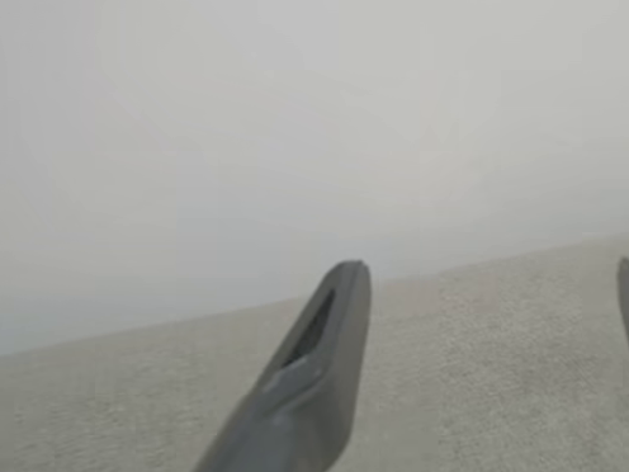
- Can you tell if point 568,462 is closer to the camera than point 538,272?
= yes
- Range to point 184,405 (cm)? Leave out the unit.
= 29.0
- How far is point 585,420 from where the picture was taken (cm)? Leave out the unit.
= 23.7
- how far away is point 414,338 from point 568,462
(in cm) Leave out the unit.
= 9.6
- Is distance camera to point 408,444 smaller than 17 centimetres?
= no
